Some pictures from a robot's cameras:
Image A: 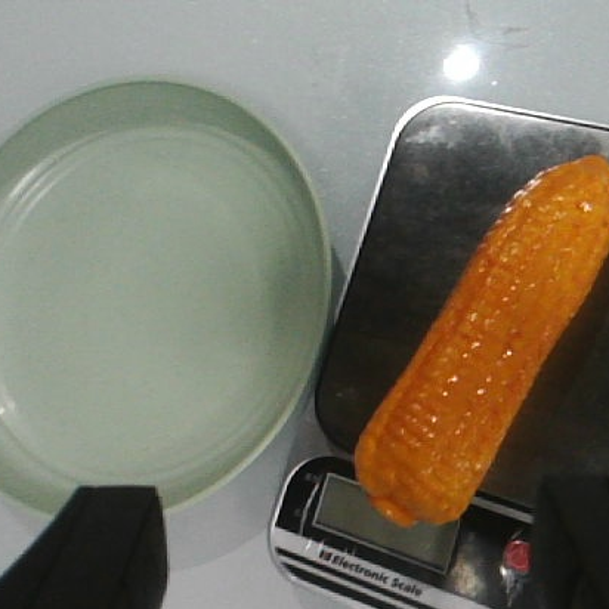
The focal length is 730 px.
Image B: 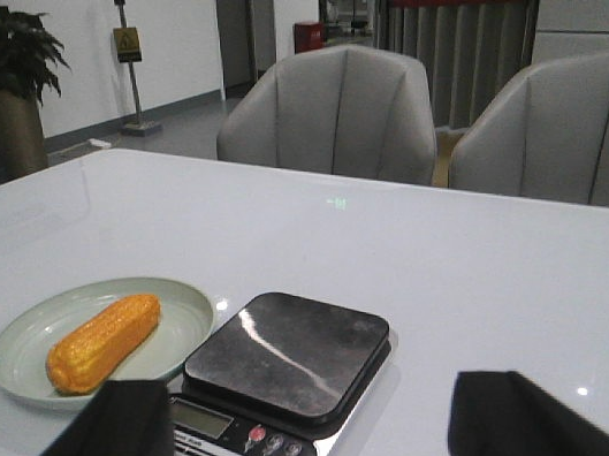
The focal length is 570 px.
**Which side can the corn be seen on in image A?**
Right

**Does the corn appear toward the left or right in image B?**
Left

